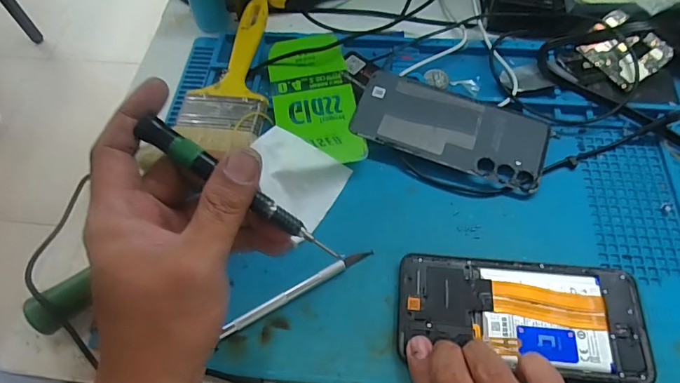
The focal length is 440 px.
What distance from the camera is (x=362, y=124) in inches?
14.70

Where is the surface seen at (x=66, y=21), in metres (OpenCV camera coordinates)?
(-0.939, -0.583, 1.516)

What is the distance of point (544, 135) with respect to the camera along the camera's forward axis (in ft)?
1.217

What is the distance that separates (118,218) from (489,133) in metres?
0.286

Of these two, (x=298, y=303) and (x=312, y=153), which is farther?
(x=312, y=153)

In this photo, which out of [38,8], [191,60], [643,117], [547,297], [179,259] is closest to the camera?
[179,259]

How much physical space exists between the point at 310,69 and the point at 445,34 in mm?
141

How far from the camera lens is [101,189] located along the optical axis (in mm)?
228

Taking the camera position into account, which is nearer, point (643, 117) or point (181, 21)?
point (643, 117)

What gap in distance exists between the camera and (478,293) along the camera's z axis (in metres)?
0.309

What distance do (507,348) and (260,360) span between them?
16.5 centimetres

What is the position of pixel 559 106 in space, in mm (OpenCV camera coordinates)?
(194, -75, 390)

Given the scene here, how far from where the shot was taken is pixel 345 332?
0.307 meters

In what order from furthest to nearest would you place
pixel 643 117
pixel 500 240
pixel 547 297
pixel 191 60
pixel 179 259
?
pixel 191 60 → pixel 643 117 → pixel 500 240 → pixel 547 297 → pixel 179 259

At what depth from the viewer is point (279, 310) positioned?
0.314m

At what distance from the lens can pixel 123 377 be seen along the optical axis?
21.5 centimetres

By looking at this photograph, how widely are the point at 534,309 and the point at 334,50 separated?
283mm

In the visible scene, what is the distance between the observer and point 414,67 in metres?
0.413

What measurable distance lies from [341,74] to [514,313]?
0.812ft

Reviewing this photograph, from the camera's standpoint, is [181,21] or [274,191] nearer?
[274,191]

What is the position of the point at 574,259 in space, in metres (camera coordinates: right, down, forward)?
(0.173, 0.050, 0.325)

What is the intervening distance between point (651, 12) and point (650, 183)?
0.159m

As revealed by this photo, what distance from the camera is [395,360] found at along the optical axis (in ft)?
0.969
